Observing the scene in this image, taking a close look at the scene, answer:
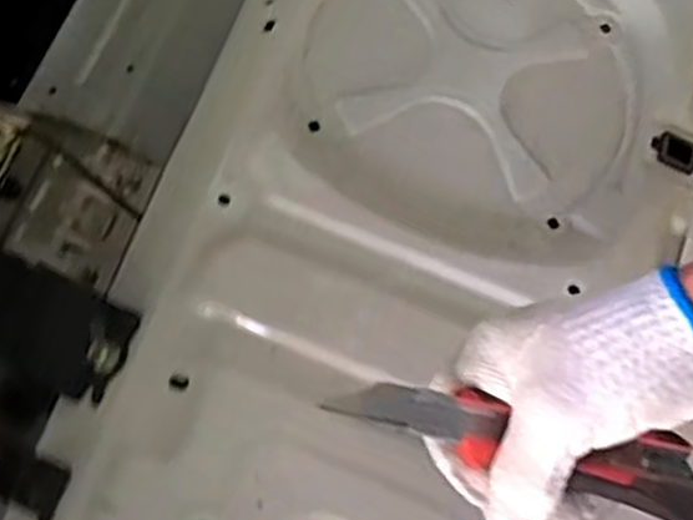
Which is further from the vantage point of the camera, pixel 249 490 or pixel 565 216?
pixel 565 216

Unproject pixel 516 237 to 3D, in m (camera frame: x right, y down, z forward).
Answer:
(0.108, -0.015, 0.618)

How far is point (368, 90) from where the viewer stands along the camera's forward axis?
62.3 centimetres

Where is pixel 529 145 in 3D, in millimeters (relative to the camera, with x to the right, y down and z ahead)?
(120, -77, 638)

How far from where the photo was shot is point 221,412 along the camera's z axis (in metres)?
0.507

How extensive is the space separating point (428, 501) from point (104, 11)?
451 millimetres

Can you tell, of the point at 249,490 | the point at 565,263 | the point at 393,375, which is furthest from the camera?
the point at 565,263

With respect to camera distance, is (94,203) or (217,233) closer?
(217,233)

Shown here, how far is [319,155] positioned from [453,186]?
0.091 metres

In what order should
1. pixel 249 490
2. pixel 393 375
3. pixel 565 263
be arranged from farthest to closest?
pixel 565 263 → pixel 393 375 → pixel 249 490

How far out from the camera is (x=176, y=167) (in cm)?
56.9

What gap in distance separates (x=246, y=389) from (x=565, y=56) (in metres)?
0.337

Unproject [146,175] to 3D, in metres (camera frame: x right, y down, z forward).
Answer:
(-0.150, -0.063, 0.686)

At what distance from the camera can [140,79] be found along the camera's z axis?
0.707 m

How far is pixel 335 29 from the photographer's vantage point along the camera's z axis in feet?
2.069

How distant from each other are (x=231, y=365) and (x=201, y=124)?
0.162 m

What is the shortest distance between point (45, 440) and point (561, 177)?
36.6 cm

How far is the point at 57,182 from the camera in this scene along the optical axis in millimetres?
652

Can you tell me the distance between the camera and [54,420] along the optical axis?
0.510 metres

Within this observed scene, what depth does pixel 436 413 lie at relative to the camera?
416 millimetres

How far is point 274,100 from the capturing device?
601mm

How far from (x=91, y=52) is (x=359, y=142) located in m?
0.241
